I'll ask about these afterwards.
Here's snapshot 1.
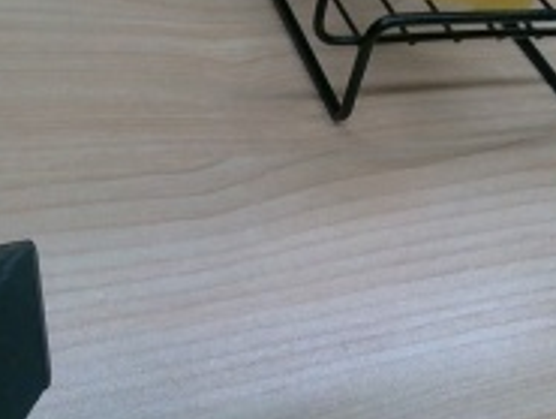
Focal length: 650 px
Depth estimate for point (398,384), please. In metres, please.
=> 0.175 m.
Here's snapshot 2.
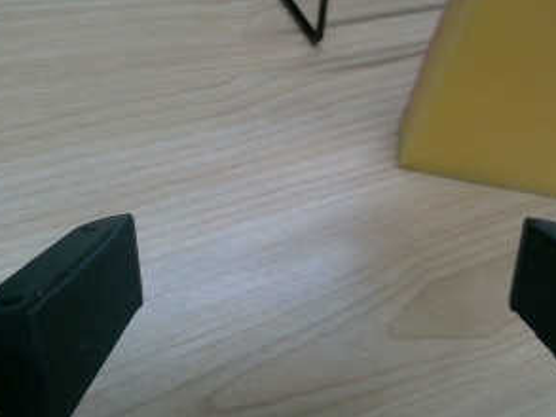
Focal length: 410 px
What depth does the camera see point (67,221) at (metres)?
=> 0.145 m.
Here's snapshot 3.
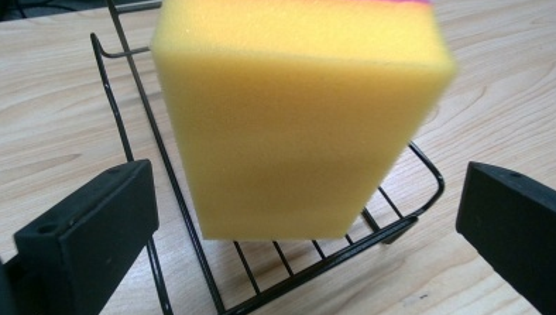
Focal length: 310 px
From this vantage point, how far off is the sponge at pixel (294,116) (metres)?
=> 0.080 m.
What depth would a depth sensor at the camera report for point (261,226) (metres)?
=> 0.134 m.
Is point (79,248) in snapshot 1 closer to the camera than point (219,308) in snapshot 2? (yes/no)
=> No.
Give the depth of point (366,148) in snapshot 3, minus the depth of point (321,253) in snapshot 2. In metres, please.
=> -0.051 m.
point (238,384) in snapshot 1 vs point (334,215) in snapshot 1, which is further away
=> Point (334,215) in snapshot 1.
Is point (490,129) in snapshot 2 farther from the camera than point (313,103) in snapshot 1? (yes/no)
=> No.
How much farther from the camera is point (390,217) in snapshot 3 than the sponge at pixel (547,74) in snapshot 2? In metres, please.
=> 0.082 m.
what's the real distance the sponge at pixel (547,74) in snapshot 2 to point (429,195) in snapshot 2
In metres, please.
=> 0.056 m.
